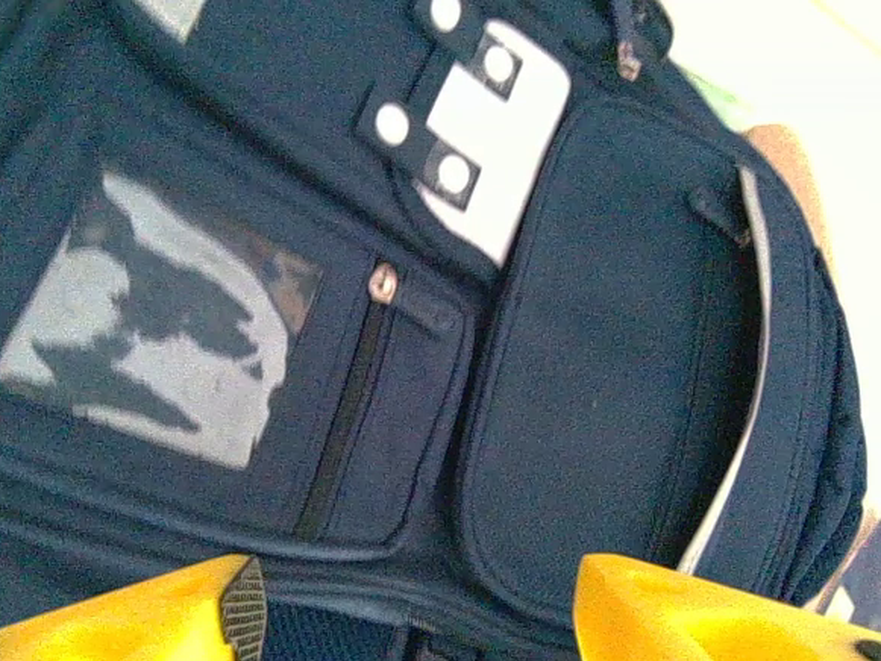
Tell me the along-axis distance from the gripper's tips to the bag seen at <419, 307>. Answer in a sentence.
The approach depth from the fingertips to the bag seen at <419, 307> is about 6.0 inches.
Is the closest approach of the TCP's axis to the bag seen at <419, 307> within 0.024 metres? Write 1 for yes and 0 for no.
1
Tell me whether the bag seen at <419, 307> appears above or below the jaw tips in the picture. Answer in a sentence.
The bag seen at <419, 307> appears above the jaw tips in the picture.
